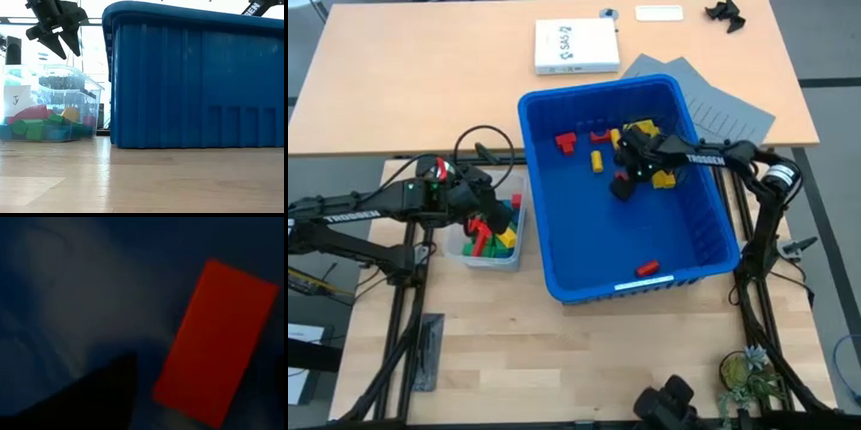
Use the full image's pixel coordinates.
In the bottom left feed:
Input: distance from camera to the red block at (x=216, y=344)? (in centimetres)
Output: approximately 10 cm
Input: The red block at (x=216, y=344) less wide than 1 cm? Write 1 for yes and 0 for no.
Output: 0
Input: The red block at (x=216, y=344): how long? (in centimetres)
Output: approximately 5 cm
